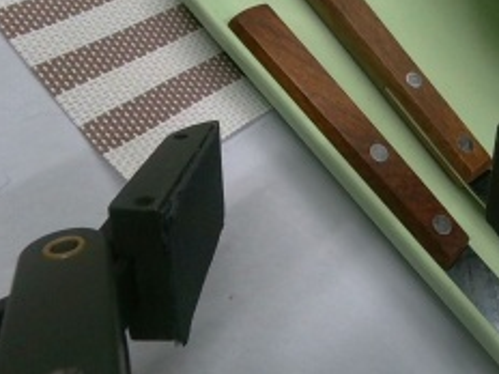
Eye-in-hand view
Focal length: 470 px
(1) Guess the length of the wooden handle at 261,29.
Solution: 3.8in
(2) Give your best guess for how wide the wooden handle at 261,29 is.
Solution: 0.5in
